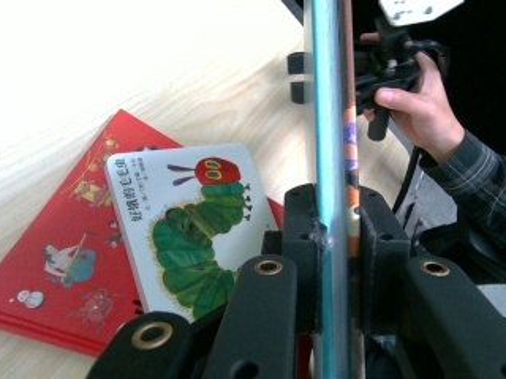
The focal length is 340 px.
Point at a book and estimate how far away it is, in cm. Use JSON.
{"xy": [195, 212], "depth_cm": 28.2}
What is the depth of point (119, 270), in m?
0.246
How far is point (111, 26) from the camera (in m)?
0.320
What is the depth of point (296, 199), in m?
0.100
